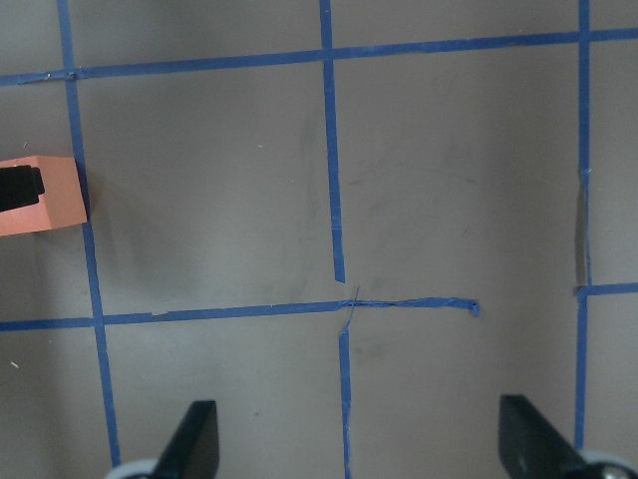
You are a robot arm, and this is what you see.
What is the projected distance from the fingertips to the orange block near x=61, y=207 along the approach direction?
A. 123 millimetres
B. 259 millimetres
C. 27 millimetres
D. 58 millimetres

B

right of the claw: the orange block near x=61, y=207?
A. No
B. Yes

A

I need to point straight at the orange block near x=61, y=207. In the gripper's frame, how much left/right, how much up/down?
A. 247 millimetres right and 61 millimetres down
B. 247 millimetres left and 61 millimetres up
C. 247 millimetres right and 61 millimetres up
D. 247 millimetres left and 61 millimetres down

B

